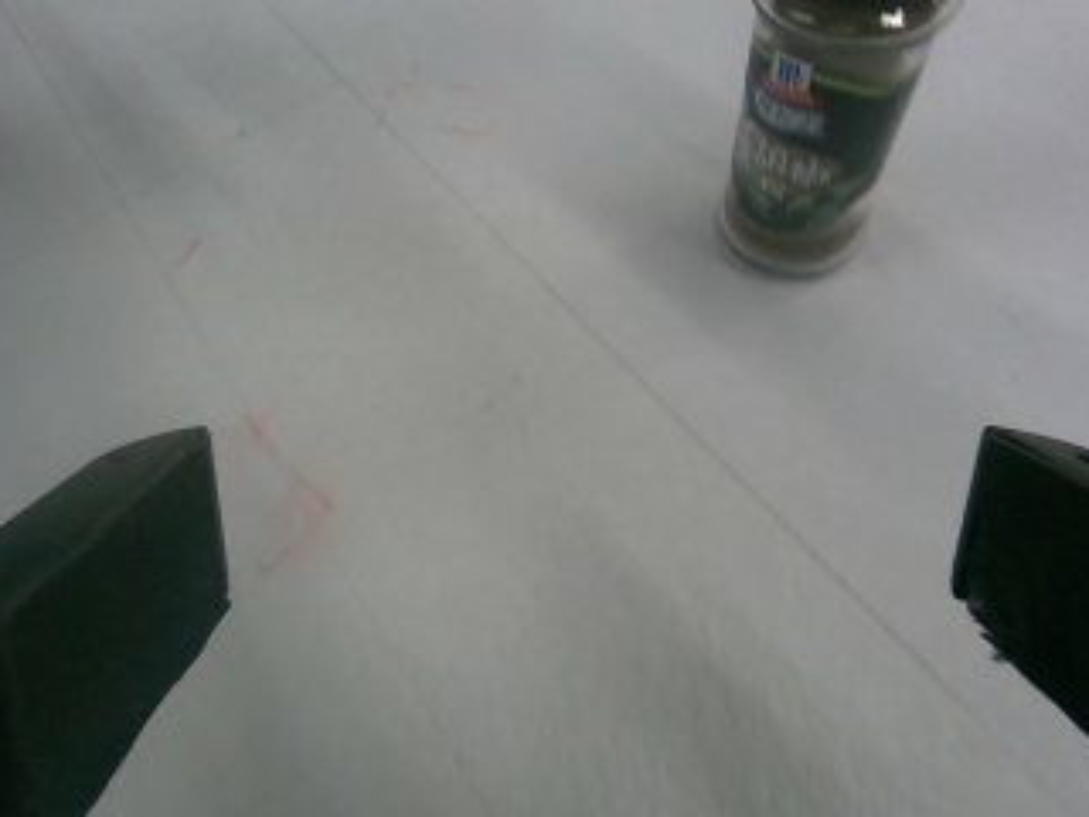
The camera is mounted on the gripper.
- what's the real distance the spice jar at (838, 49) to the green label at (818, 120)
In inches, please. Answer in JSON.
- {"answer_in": 0.7}
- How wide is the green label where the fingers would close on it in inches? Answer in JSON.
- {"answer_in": 1.4}
